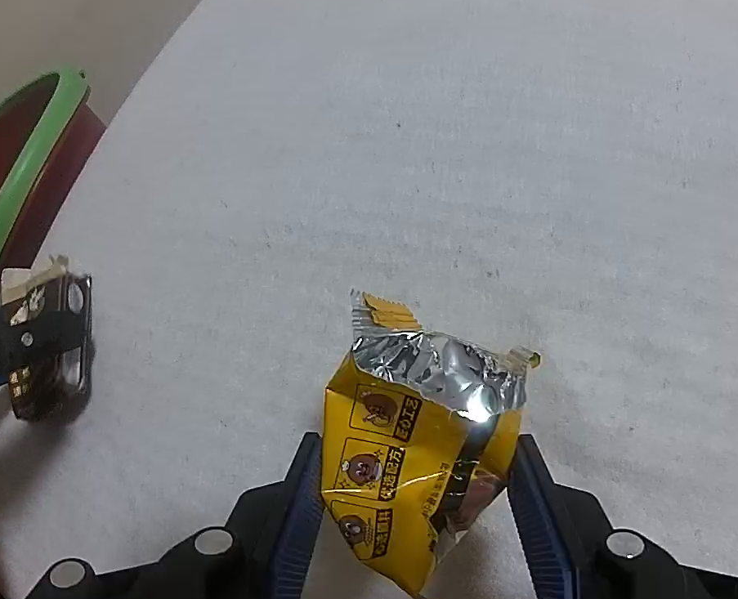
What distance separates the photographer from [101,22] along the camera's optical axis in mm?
517

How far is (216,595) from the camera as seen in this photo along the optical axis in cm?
6.8

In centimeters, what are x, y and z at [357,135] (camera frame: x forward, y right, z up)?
(21.9, -0.6, 7.4)

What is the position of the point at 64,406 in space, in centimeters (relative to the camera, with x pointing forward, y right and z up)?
(21.7, -15.6, -5.1)

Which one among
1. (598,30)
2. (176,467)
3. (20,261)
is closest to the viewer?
(176,467)

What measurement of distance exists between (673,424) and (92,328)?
25.8cm

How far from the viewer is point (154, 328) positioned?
8.44 inches

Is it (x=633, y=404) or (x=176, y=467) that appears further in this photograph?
(x=176, y=467)

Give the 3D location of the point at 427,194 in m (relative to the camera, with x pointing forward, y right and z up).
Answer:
(0.194, 0.022, 0.041)

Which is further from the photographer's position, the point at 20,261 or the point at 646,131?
the point at 20,261

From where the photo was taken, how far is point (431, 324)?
173 millimetres

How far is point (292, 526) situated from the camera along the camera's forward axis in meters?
0.085

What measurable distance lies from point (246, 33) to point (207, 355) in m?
0.218

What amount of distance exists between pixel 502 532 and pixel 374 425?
6.6 centimetres

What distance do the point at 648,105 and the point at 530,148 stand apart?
0.059 meters

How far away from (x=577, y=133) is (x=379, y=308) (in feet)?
0.404

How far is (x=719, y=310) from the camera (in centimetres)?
14.0

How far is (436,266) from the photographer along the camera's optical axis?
18.1 centimetres

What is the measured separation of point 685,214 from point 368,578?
0.560 feet

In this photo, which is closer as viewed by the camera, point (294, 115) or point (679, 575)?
point (679, 575)

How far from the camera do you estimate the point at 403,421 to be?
107mm

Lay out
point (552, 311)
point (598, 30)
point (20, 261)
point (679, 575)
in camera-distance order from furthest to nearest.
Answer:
point (20, 261), point (598, 30), point (552, 311), point (679, 575)

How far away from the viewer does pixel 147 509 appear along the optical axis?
180mm
